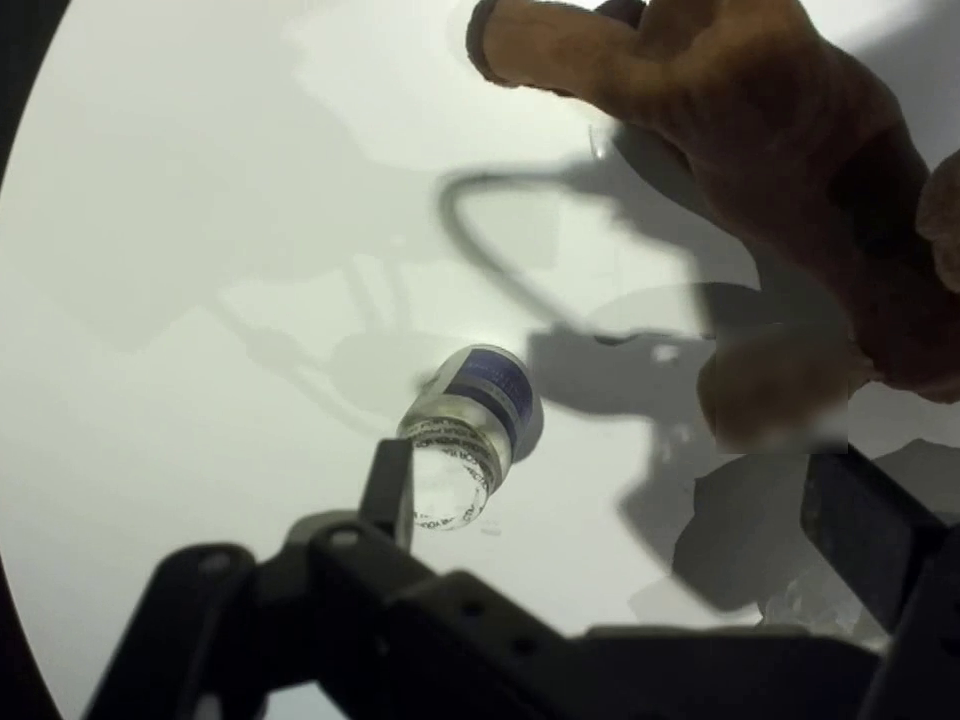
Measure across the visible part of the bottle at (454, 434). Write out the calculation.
Actual span ≈ 4.4 cm
Opposite edges: (408, 411), (511, 462)
Span in the image = √((511 - 408)² + (462 - 411)²) = 115 px
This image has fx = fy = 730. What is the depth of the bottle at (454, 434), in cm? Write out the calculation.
Depth = focal length × actual span / span in the image = 730 × 4.4 / 115 = 27.9 cm
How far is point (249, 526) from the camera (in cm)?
41.1
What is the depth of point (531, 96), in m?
0.288
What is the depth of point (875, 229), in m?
0.221
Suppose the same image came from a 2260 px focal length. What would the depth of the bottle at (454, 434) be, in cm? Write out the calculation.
Depth = focal length × actual span / span in the image = 2260 × 4.4 / 115 = 86.5 cm
